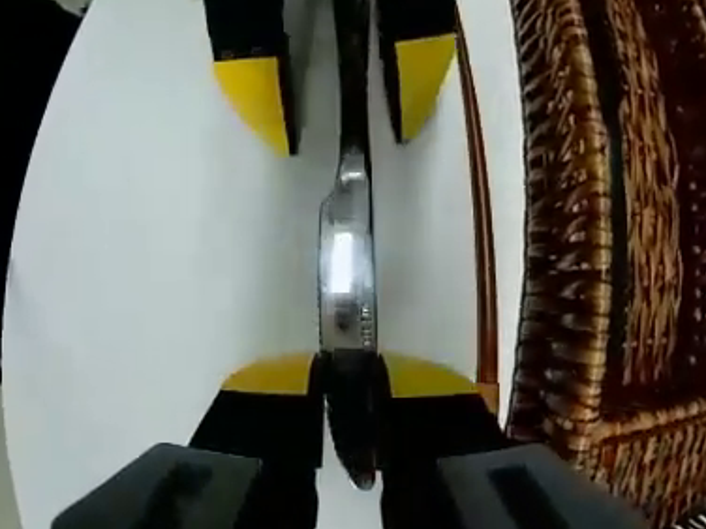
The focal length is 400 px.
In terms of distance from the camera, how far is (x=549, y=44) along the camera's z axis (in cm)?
12.1

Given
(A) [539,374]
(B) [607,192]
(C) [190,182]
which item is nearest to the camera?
(B) [607,192]

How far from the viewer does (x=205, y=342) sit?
0.14 metres

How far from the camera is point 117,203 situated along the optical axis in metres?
0.15

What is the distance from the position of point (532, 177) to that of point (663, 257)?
0.08 metres

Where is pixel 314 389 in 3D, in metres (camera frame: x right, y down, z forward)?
(-0.010, 0.033, 0.099)

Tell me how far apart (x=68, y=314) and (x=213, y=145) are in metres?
0.10

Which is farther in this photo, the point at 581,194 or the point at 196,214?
the point at 196,214

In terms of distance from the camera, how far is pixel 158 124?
0.490 feet

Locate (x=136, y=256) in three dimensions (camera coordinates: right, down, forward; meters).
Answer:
(-0.087, 0.000, 0.145)

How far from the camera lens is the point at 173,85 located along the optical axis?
0.496 ft

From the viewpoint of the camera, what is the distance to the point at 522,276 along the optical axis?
14.8 cm

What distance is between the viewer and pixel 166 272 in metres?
0.14

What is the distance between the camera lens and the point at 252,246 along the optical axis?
0.14 m

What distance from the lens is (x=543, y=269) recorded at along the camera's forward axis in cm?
13.3

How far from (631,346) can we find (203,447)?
0.16 metres

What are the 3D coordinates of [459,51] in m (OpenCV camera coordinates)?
(0.049, -0.093, 0.154)

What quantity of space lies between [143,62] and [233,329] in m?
0.13

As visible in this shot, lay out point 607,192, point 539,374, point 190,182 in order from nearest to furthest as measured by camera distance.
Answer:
point 607,192 → point 539,374 → point 190,182

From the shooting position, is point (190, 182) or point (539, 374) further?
point (190, 182)

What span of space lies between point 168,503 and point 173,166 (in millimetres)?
131

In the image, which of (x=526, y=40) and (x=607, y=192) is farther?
(x=526, y=40)

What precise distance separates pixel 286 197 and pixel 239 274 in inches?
1.33
